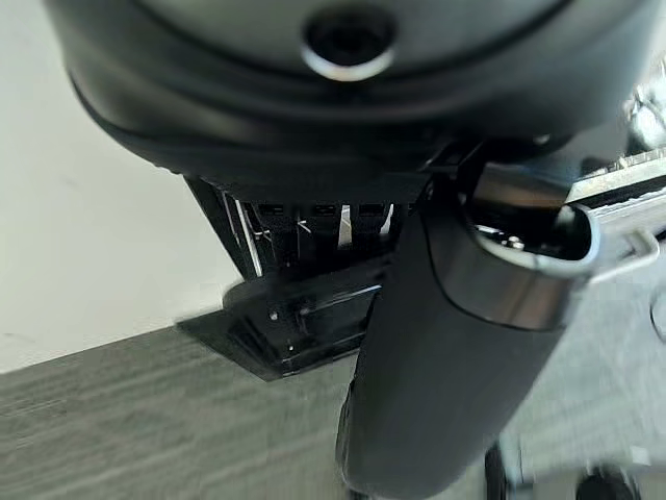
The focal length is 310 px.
### From where this photo was taken, how far away is pixel 107,418? Reply in plain English.
It's roughly 0.617 m from the lens.

### which of pixel 14,136 and pixel 321,165 does the camera see from farther away
Reply in plain English.
I'd go with pixel 14,136.

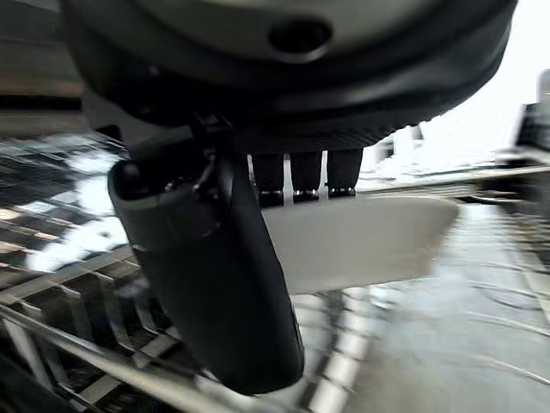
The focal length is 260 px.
### From where this photo was taken, how far away is pixel 380,251? Reply in plain English.
It's roughly 0.114 m from the lens.

### which of pixel 51,49 and pixel 197,324 does the camera see from farther away
Reply in plain English.
I'd go with pixel 51,49.

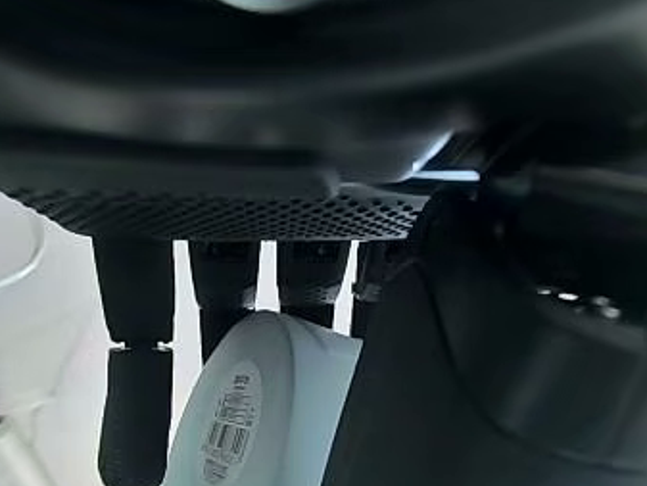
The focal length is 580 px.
### From where this photo was taken, how far away is pixel 381,175? Reply in plain English.
It's roughly 0.067 m from the lens.

### which of pixel 325,298 and pixel 210,467 does the camera see from farther away
Reply in plain English.
I'd go with pixel 325,298.

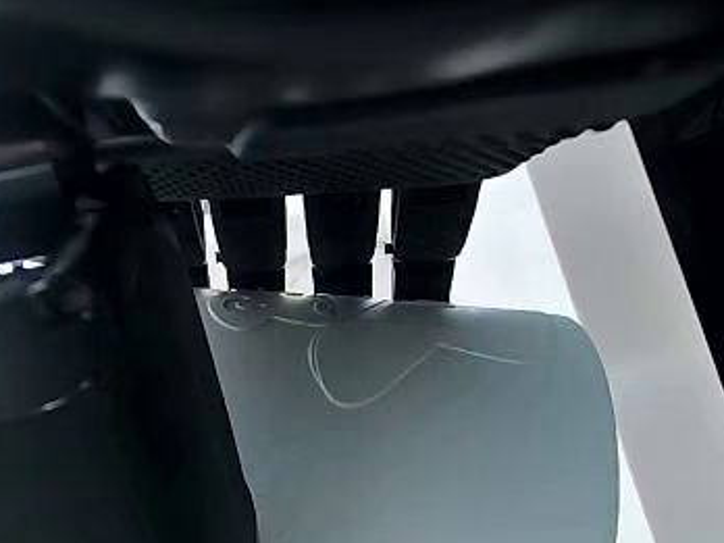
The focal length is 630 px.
### From where this photo was taken, how far away is pixel 460,425? Reply in plain English.
It's roughly 0.118 m from the lens.

### which of pixel 200,523 and pixel 514,512 does the camera see from farther away
Reply in plain English.
I'd go with pixel 514,512.

